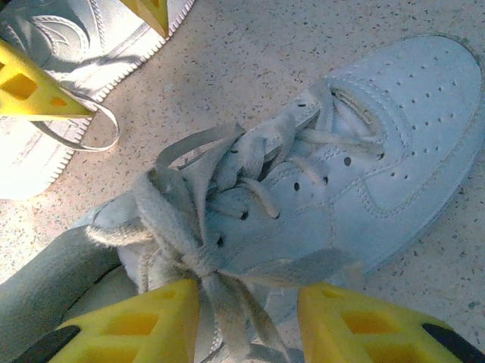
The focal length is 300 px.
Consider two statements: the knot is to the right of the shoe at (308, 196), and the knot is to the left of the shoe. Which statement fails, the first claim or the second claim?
The first claim
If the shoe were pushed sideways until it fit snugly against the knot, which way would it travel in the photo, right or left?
Left
